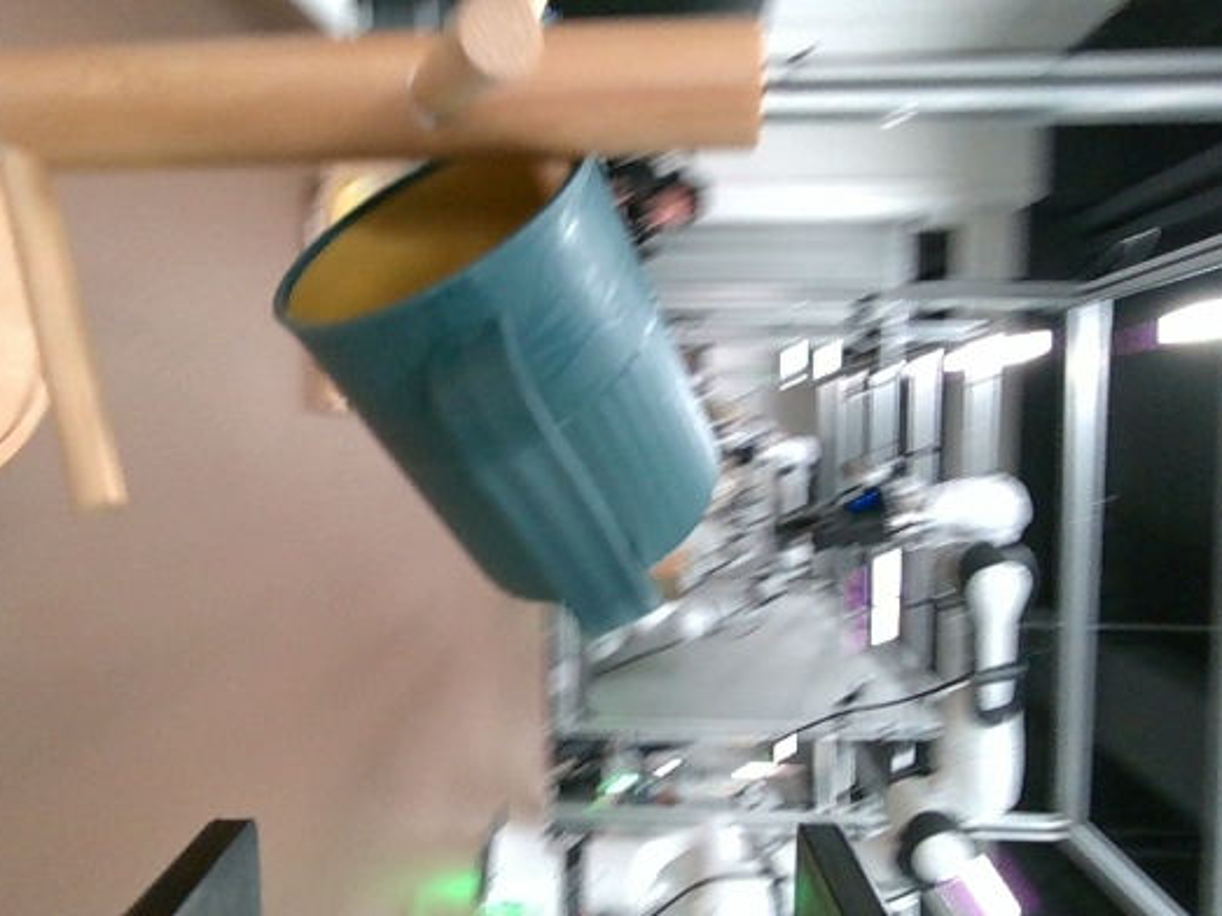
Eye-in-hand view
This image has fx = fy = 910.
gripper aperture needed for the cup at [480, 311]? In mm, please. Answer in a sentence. A gripper closing on the cup at [480, 311] needs an opening of about 72 mm.
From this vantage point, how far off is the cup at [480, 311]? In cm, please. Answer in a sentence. From the lens, the cup at [480, 311] is about 18.2 cm away.
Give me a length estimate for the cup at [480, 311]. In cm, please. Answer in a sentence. Along its longest axis, the cup at [480, 311] measures 11.3 cm.
